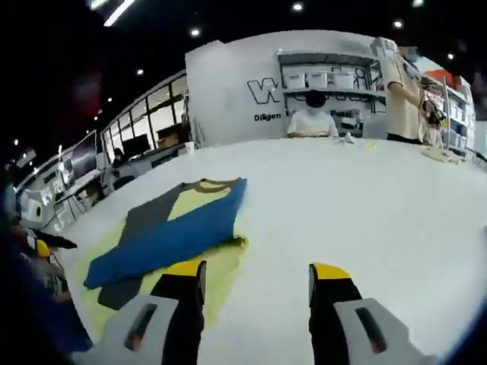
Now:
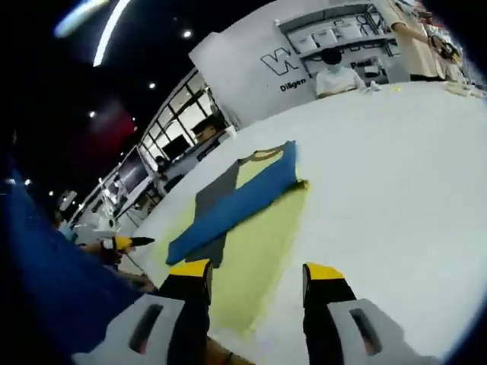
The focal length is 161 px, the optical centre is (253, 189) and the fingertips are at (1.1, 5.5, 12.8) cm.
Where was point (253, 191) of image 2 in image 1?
[183, 231]
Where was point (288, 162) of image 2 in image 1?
[231, 205]
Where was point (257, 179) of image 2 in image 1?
[192, 216]
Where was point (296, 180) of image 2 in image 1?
[232, 235]
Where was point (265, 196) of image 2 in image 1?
[195, 244]
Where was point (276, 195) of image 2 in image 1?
[208, 246]
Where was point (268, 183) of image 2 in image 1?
[201, 227]
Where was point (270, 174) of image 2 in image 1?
[207, 215]
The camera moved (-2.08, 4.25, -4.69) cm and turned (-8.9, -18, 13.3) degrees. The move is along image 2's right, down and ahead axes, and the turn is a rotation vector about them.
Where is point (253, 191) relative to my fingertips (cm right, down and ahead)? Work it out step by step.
Match in image 1: (183, 231)
Lens distortion: too large to triangulate
Estimated depth ≈ 32.5 cm
Right of the camera = (x − centre x) × depth ÷ focal length = (253 − 253) × 32.5 ÷ 161 = 0.0 cm
Down from the camera = (y − centre y) × depth ÷ focal length = (191 − 189) × 32.5 ÷ 161 = 0.4 cm
From the fingertips = (right, down, depth) − fingertips = (0.0, 0.4, 32.5) − (1.1, 5.5, 12.8) = (-1.1, -5.1, 19.7) cm
Is that point where the fingertips would close? no
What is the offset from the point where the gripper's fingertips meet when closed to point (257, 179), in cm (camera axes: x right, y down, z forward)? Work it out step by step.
Match in image 1: (192, 216)
Lens distortion: too large to triangulate
Estimated depth ≈ 35.8 cm
Right of the camera ≈ 1.0 cm
Down from the camera ≈ -2.4 cm
From the fingertips = (right, down, depth) − fingertips = (1.0, -2.4, 35.8) − (1.1, 5.5, 12.8) = (-0.1, -7.9, 23.0) cm
Is that point where the fingertips would close? no
